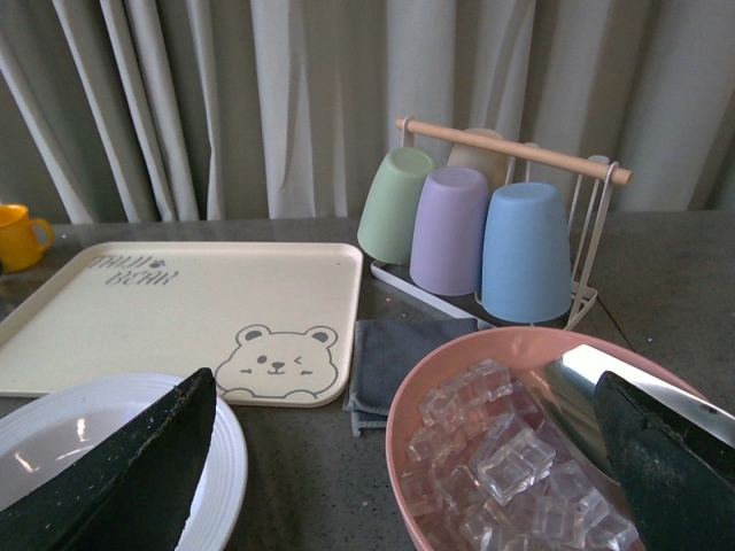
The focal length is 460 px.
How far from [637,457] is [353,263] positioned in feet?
1.661

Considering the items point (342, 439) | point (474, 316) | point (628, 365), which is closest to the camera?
point (628, 365)

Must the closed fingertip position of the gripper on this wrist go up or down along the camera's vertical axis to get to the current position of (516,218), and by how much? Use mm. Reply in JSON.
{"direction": "up", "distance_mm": 72}

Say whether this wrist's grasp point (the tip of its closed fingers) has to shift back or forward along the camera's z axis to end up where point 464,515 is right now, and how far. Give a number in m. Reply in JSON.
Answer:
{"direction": "forward", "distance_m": 0.161}

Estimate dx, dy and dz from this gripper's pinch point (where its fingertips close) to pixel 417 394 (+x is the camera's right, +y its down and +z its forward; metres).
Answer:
(0.024, 0.051, 0.196)

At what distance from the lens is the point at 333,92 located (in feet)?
1.977

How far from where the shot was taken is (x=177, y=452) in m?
0.082

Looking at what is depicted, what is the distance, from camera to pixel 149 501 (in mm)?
75

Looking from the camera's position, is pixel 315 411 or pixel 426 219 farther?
pixel 426 219

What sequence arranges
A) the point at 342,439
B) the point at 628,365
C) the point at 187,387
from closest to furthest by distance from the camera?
the point at 187,387 < the point at 628,365 < the point at 342,439

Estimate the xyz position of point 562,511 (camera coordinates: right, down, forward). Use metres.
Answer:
(0.109, 0.129, 0.253)

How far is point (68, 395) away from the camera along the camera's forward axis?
366 millimetres

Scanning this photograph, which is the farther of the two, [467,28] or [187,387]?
[467,28]

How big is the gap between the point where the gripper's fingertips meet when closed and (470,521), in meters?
0.199

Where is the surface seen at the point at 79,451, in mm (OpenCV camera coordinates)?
(-222, 132, 350)

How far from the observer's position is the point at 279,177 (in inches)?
25.73

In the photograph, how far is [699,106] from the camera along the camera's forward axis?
1.990 ft

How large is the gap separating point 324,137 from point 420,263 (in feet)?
0.941

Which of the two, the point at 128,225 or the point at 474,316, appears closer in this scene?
the point at 474,316

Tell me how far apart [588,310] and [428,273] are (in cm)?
19.4

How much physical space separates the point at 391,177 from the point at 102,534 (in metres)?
0.411

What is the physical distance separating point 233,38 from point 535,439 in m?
0.569

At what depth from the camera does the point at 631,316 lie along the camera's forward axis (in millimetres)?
487

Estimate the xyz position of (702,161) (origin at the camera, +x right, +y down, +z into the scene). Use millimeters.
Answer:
(484, -173, 654)

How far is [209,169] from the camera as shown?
66.2 centimetres

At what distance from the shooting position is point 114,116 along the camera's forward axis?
24.05 inches

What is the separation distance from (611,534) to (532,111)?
0.536 meters
